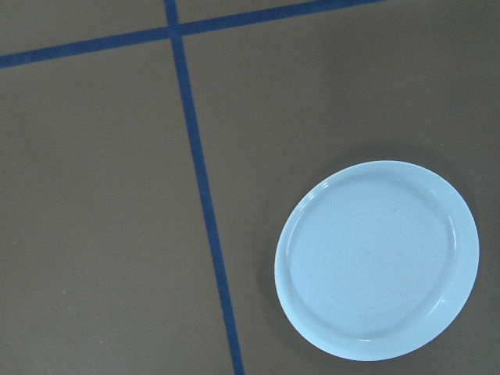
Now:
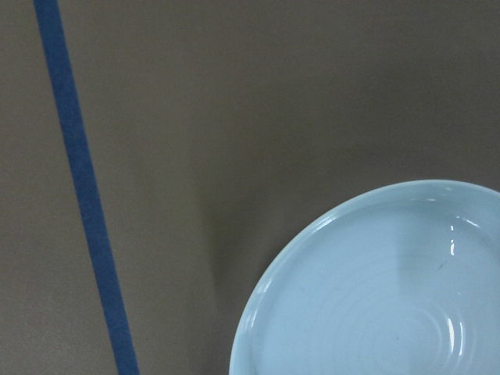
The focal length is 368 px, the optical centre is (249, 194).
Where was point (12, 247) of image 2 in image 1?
[159, 204]
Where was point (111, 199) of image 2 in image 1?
[210, 178]
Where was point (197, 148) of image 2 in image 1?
[255, 150]
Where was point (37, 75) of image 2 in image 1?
[173, 114]
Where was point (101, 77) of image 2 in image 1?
[205, 114]
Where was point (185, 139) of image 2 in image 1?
[248, 145]
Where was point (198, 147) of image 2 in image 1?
[255, 149]
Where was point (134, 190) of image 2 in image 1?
[222, 173]
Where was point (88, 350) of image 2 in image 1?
[197, 260]
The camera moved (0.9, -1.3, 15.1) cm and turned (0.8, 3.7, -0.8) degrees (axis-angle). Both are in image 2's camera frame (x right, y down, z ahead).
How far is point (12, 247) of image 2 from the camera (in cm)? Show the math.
In image 1: (159, 204)
Lens distortion: small
Without the rotation = (159, 204) rotated by (-0.8, -3.7, 0.8) degrees = (133, 208)
Parallax in x = 133 − 12 = 121 px
Pixels from centre = 133 − 249 = -116 px
Depth = (focal length × move right − pixels from centre × move ahead) ÷ parallax = (368 × 0.9 − (-116) × 15.1) ÷ 121 = (331.2 − (-1751.6)) ÷ 121 = 2082.8 ÷ 121 = 17.2 cm
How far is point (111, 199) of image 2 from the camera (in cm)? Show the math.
In image 1: (210, 178)
Lens distortion: small
Without the rotation = (210, 178) rotated by (-0.8, -3.7, 0.8) degrees = (186, 182)
Parallax in x = 186 − 111 = 75 px
Pixels from centre = 186 − 249 = -63 px
Depth = (focal length × move right − pixels from centre × move ahead) ÷ parallax = (368 × 0.9 − (-63) × 15.1) ÷ 75 = (331.2 − (-951.3)) ÷ 75 = 1282.5 ÷ 75 = 17.1 cm
